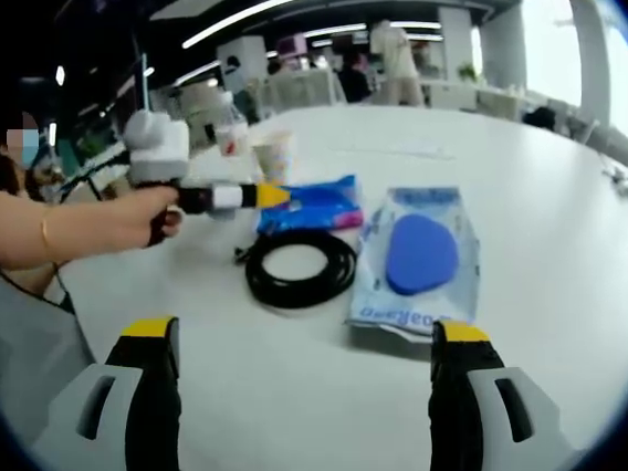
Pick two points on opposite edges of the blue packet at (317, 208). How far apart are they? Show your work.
Real span ≈ 12.6 cm
Endpoints: (260, 218), (358, 201)
Span in the image = √((358 - 260)² + (218 - 201)²) = 99 px
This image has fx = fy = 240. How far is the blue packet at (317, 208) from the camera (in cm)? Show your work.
Depth = focal length · real span / span in the image = 240 · 12.6 / 99 = 30.5 cm
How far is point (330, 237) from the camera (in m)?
0.258
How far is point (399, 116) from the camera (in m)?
0.714
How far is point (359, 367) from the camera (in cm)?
14.4
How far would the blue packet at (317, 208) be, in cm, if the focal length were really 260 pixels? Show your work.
Depth = focal length · real span / span in the image = 260 · 12.6 / 99 = 33.1 cm
